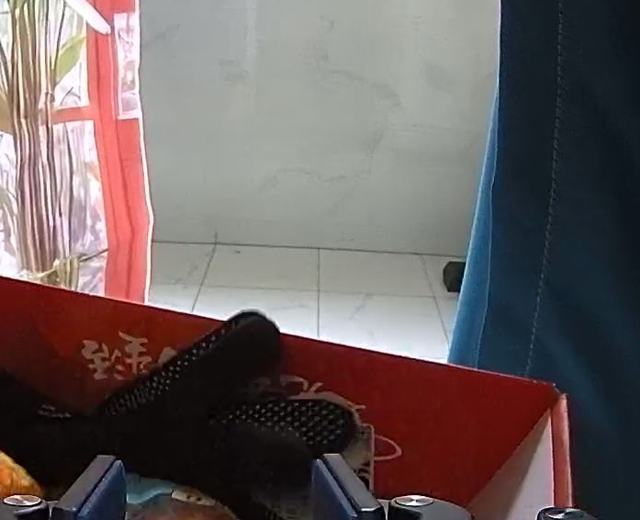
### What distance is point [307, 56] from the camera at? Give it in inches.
~72 in.

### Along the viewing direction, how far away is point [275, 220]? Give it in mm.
~2021 mm.

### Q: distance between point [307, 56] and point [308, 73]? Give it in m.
~0.05 m.

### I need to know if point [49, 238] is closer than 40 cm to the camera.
No.

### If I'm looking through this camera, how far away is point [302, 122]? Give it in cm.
~191 cm.

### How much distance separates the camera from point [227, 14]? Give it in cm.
~180 cm.

